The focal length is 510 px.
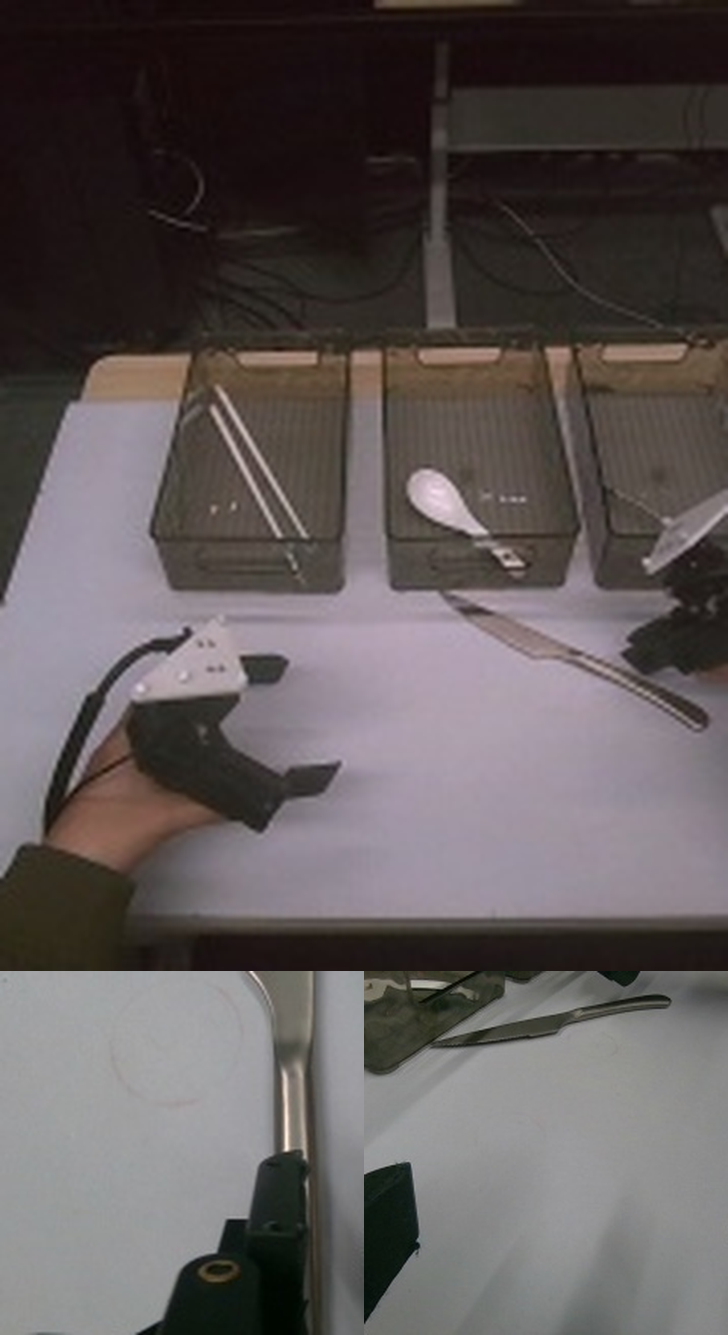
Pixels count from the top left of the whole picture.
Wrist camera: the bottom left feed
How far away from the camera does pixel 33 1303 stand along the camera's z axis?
14.4cm

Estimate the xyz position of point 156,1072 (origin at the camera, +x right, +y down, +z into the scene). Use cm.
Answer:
(-0.6, -2.3, 14.6)

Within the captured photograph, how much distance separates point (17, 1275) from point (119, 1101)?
2.14 inches

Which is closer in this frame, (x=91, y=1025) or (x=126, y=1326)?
(x=126, y=1326)

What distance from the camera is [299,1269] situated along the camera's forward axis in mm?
72

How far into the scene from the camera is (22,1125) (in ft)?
0.511

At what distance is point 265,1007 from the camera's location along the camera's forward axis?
0.457 feet

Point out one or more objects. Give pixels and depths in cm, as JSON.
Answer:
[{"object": "knife", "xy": [293, 1050], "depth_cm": 13.4}]

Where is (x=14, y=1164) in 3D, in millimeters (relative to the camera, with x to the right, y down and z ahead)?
(-45, 3, 154)

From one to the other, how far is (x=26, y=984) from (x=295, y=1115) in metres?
0.093

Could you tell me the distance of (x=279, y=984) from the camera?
13.9cm

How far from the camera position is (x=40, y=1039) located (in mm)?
159

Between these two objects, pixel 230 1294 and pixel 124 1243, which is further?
pixel 124 1243

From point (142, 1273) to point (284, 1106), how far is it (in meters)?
0.057

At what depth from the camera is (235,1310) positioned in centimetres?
6.2

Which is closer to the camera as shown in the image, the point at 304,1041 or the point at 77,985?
the point at 304,1041

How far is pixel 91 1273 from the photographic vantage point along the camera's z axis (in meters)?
0.141
